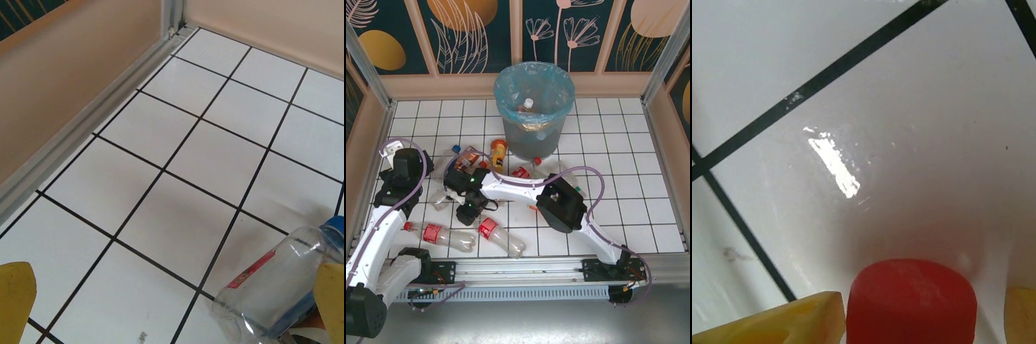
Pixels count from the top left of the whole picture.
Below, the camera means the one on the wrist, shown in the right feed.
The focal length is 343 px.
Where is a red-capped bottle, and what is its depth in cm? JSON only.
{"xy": [911, 316], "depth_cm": 7.7}
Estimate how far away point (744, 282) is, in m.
0.114
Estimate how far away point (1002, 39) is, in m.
0.080
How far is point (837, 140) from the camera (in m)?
0.095
